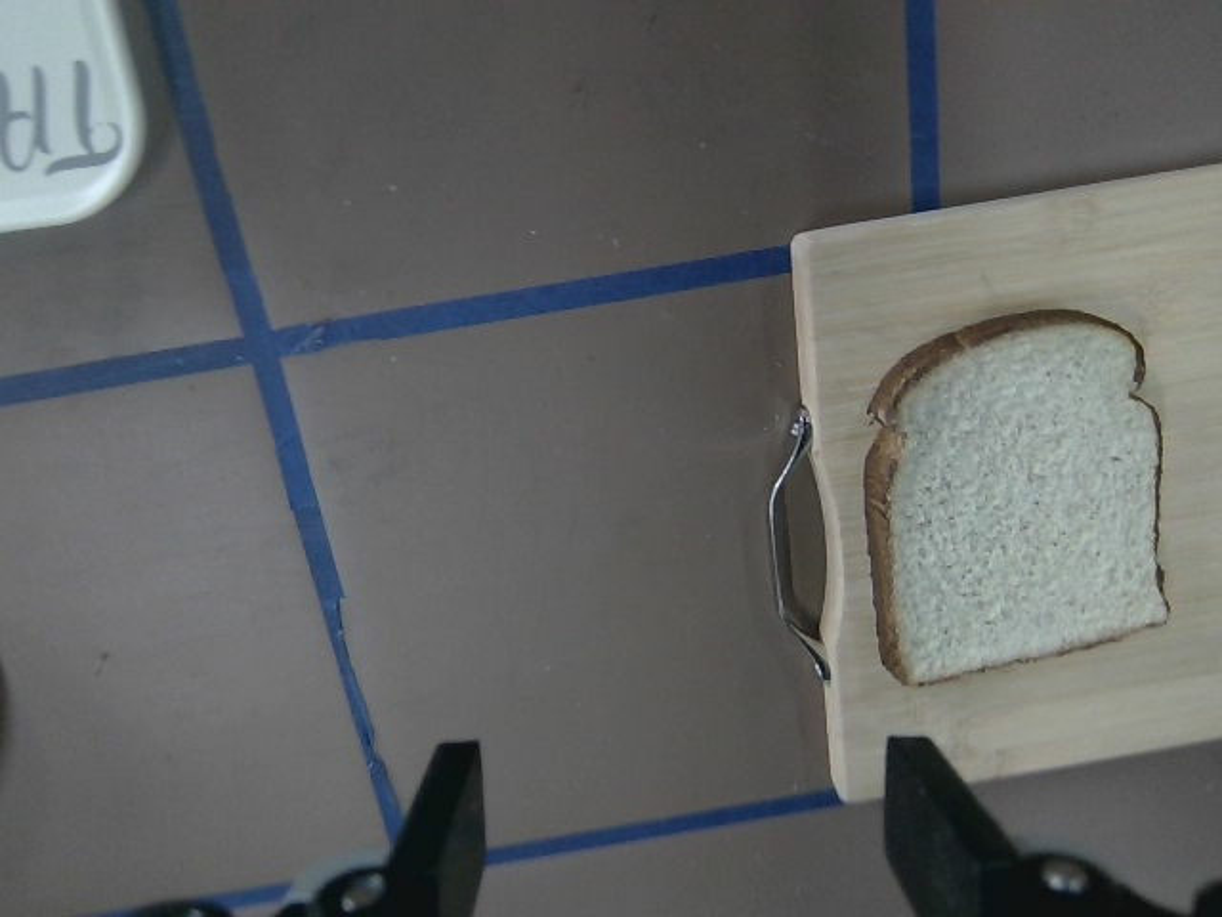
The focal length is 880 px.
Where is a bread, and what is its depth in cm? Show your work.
Pixel: (1016, 457)
Endpoints: (866, 508), (1157, 479)
Span in the image = sqrt((1157 - 866)^2 + (508 - 479)^2) = 292 px
Physical span ≈ 11.1 cm
Distance = focal length * physical span / span in the image = 880 * 11.1 / 292 = 33.5 cm
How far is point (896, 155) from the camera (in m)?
0.303
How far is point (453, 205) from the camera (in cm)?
29.8
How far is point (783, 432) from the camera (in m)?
0.335
